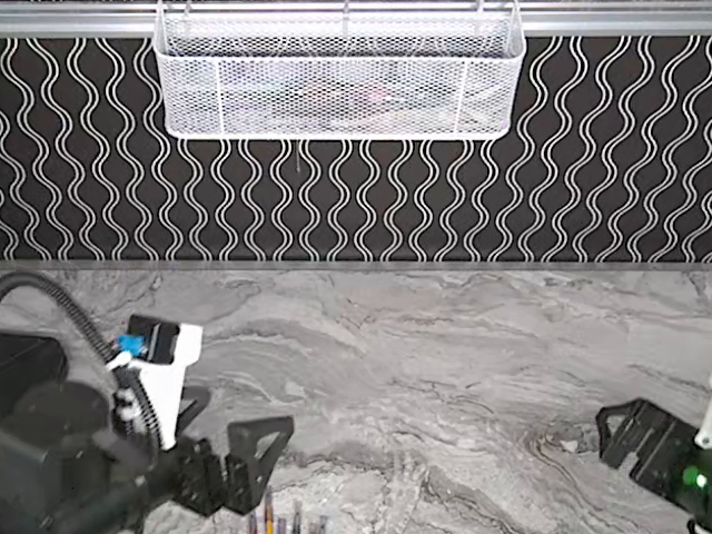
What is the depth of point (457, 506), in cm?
98.5
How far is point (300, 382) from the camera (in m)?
1.111
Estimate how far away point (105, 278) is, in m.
1.225
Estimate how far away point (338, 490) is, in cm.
99.9
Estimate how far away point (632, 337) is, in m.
1.174
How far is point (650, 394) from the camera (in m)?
1.094
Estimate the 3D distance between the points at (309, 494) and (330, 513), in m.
0.036
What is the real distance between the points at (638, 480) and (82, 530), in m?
0.457
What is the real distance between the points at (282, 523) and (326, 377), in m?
0.218
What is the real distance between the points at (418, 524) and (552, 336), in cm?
35.6
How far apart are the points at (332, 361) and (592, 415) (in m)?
0.346
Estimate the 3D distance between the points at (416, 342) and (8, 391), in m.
0.538
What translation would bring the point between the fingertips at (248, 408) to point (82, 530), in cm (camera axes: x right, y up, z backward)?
-9.9, -7.1, 14.3
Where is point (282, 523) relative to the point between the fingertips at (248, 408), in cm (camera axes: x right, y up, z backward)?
1.8, -15.1, -27.4
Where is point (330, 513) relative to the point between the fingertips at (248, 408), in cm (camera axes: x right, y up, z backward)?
7.6, -14.2, -28.5
